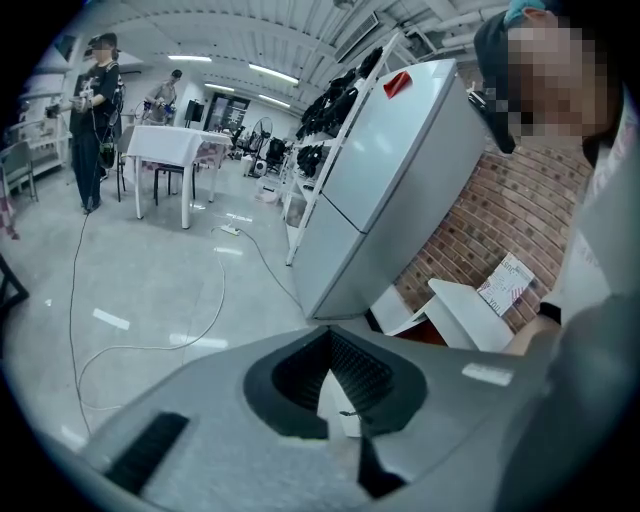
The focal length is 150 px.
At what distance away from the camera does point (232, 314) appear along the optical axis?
72.8 cm

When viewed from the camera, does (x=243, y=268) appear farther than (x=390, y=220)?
Yes

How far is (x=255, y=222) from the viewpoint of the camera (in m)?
1.600

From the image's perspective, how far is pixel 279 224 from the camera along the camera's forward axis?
1.793m

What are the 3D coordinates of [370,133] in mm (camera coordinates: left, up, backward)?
(-225, 573, -603)

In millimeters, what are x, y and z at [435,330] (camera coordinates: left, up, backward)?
(-358, -254, -386)

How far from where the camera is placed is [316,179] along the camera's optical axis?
1172 millimetres

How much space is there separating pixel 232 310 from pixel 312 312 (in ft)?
1.533

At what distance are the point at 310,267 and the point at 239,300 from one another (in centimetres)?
48.2

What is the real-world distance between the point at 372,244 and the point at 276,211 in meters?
1.748

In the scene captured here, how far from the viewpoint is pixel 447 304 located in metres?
0.271

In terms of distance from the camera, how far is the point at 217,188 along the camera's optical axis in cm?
189.5

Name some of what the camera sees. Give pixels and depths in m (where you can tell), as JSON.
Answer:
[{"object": "white table", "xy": [169, 150]}, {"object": "tall white fridge", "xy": [391, 180], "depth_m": 0.488}]

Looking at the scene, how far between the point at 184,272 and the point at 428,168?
142.5cm

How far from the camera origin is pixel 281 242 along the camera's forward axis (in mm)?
1513

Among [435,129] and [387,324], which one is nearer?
[435,129]

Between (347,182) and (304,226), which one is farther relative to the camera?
(304,226)

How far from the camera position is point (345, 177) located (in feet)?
2.409
